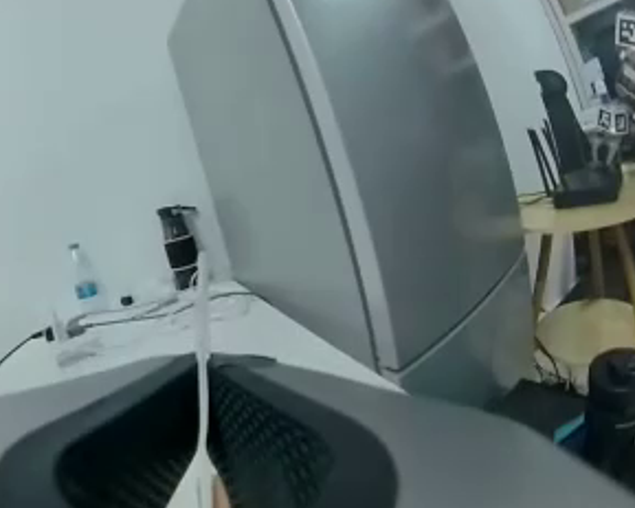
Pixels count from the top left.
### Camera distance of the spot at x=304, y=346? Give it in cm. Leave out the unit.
49.8

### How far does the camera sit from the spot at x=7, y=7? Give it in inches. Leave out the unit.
23.0

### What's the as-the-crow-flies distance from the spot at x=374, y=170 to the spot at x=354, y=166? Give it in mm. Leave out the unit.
37

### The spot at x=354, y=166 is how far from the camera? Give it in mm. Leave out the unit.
455

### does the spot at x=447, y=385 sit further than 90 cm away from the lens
no

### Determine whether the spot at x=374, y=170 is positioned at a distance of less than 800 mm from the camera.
yes

